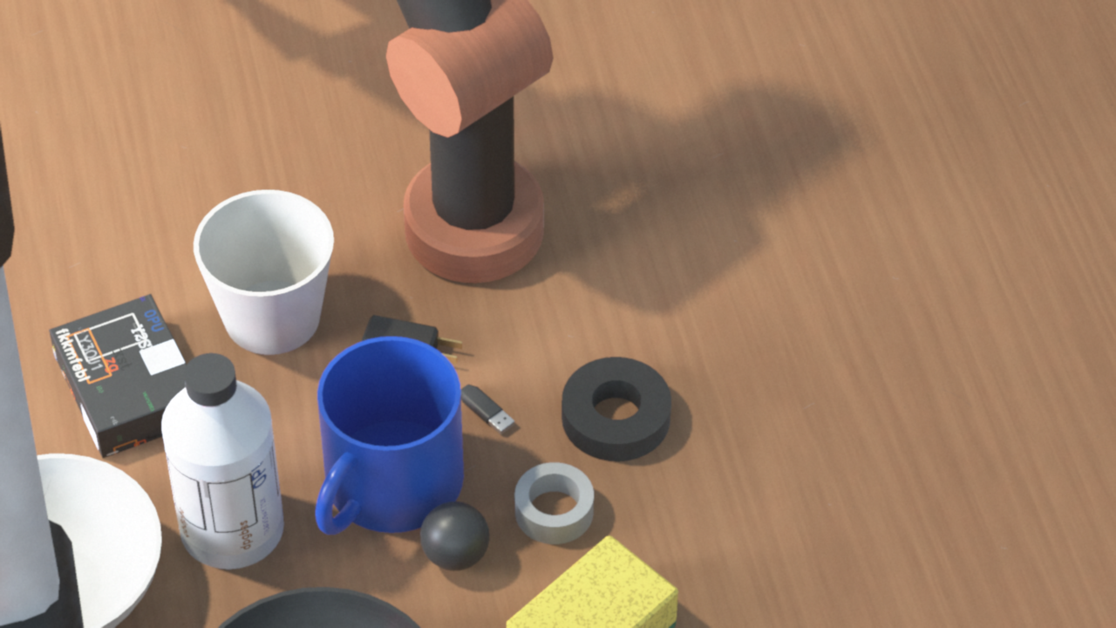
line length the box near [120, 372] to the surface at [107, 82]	0.29 m
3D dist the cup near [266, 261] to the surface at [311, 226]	0.05 m
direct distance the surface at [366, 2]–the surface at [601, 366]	0.39 m
